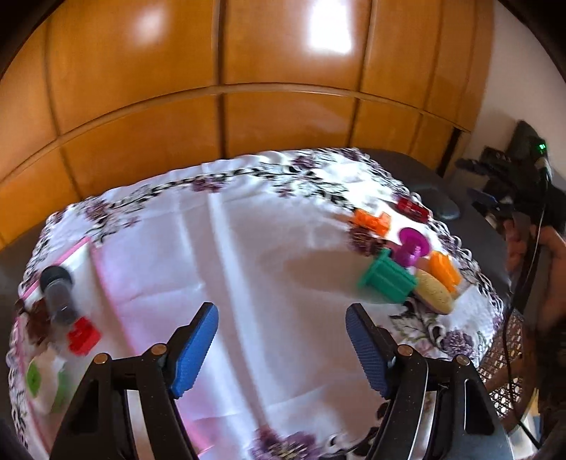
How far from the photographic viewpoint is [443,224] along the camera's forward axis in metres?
0.345

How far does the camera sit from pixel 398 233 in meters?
0.275

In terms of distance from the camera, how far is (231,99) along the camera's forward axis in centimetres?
38.0

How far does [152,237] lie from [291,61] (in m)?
0.458

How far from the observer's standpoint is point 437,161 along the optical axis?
0.884 metres

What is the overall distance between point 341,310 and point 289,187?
23.2 centimetres

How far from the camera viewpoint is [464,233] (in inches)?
13.51

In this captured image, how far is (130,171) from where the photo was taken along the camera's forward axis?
1.244 feet

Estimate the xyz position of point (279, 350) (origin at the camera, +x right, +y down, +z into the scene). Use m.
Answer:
(-0.002, 0.094, 0.183)

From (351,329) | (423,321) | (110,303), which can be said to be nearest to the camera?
(351,329)

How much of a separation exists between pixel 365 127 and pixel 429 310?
1.903 ft

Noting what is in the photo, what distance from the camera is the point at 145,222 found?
28.0 cm

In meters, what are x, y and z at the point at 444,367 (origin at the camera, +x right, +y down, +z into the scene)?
(0.065, 0.048, 0.058)

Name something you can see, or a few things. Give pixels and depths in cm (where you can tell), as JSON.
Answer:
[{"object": "red block", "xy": [82, 334]}, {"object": "grey cylinder", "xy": [58, 295]}, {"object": "yellow disc", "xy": [435, 292], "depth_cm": 20.7}, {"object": "red cylinder", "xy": [412, 207], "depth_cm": 33.9}, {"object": "magenta spool", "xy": [412, 248], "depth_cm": 24.8}, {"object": "pink-edged tray", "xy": [76, 249]}]

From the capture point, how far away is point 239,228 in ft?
0.948

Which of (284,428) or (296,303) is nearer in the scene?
(284,428)

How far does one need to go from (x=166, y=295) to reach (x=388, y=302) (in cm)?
24.9

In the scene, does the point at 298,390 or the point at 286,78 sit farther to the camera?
the point at 286,78
